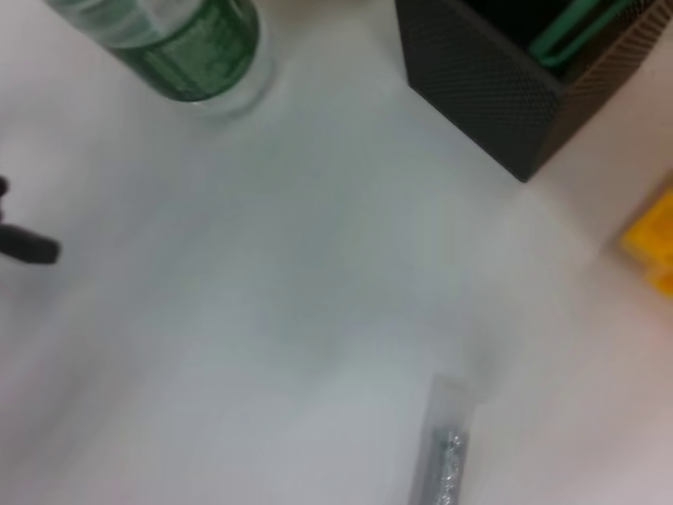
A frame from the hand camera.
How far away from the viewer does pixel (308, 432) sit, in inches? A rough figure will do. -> roughly 11 inches
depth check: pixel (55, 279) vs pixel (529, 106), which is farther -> pixel (55, 279)
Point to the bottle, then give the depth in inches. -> (188, 43), 9 inches
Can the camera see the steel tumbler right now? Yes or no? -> no
